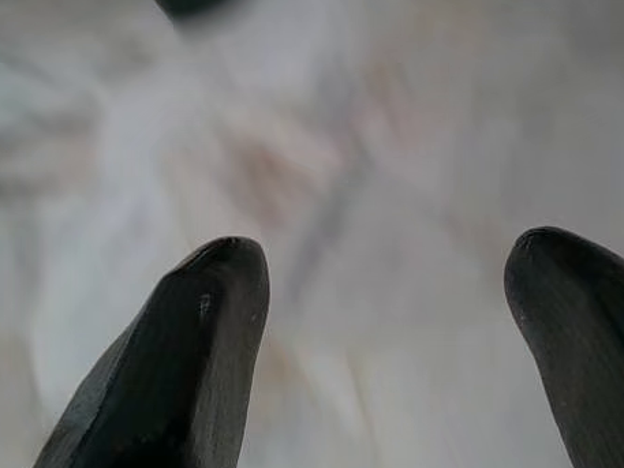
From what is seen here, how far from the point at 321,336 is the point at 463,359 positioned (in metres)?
0.210

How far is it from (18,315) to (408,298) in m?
0.679

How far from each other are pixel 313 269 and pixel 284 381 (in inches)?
6.91

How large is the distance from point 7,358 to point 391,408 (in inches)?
25.60

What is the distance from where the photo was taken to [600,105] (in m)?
0.864

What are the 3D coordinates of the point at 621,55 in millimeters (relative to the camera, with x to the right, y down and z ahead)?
(525, -303, 889)

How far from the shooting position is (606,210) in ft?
2.634

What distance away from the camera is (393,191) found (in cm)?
90.0

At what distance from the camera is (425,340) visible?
2.612ft

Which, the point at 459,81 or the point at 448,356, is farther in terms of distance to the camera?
the point at 459,81

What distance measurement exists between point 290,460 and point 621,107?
0.743 meters

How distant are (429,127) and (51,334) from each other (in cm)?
72.7

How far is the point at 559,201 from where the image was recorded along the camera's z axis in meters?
0.821

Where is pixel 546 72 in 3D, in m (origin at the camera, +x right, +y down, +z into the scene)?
(0.405, -0.278, 0.918)

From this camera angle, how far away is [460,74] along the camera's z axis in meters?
0.971

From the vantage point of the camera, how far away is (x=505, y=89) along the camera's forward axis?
0.926 m

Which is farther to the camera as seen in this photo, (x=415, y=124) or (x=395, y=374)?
(x=415, y=124)

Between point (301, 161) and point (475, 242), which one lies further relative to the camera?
point (301, 161)

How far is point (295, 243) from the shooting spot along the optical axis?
0.911m

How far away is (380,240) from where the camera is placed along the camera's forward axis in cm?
87.1

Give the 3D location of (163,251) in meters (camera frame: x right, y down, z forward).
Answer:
(-0.253, 0.030, 0.974)
